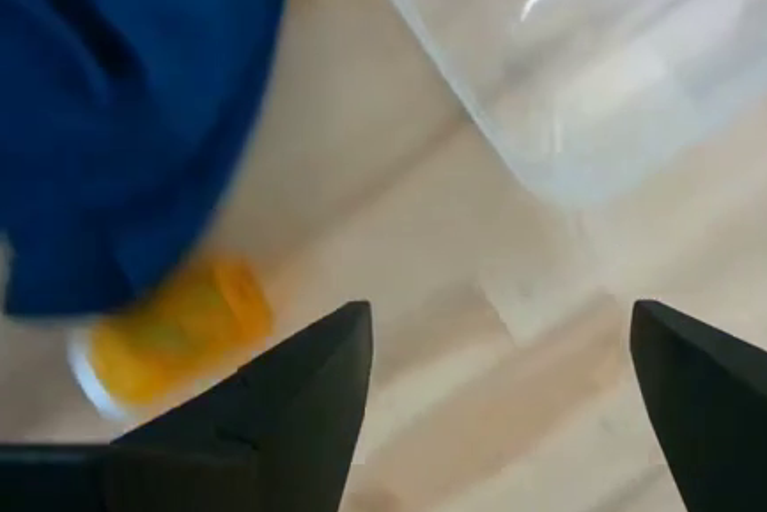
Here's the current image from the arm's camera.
fingertip plane to the orange pack at (176, 332) (mm): 107
left-right and up-down from the gripper's centerline to the orange pack at (176, 332) (mm; positive means right and up): [-125, -67]
